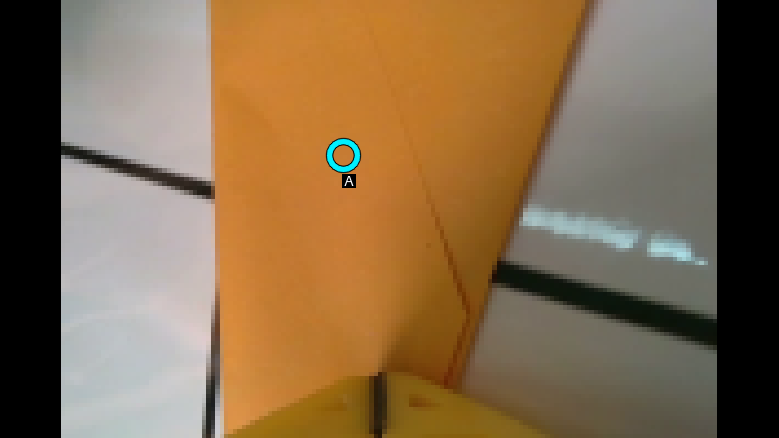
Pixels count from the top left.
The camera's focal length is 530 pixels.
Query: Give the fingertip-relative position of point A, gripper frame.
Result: Should be 7 mm left, 39 mm up and 21 mm forward.
